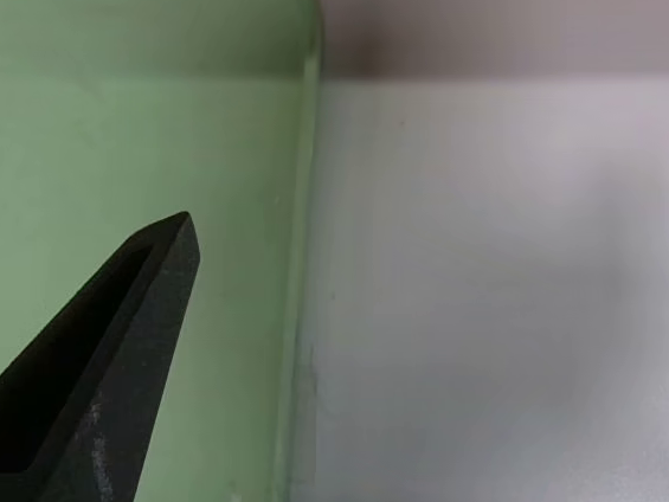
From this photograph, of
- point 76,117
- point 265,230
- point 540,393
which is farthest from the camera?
point 76,117

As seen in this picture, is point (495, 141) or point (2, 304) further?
point (2, 304)

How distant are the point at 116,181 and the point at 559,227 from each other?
0.432 feet

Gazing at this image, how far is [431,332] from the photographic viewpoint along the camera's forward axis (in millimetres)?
210

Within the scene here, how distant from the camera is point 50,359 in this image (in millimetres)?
97

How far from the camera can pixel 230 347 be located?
0.222 metres

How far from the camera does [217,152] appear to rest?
235 millimetres

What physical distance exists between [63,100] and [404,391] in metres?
0.139

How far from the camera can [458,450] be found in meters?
0.202

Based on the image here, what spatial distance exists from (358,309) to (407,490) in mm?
51

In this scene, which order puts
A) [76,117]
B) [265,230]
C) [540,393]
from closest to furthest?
[540,393] → [265,230] → [76,117]

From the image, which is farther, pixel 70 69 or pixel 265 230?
pixel 70 69

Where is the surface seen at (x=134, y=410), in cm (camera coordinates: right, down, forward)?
(-2.6, 2.1, 10.4)

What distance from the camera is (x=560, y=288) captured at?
0.204 meters

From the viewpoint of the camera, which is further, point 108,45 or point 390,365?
point 108,45

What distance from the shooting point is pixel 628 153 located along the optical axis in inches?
8.14

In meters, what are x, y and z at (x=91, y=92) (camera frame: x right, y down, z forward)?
(-0.074, -0.048, 0.249)

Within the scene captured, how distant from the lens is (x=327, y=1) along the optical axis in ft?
0.778

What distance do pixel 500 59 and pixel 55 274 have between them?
0.479 ft

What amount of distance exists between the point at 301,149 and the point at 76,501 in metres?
0.152

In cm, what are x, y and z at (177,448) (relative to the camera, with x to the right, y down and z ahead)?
(-4.4, 5.6, 22.1)

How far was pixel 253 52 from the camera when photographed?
0.237 m
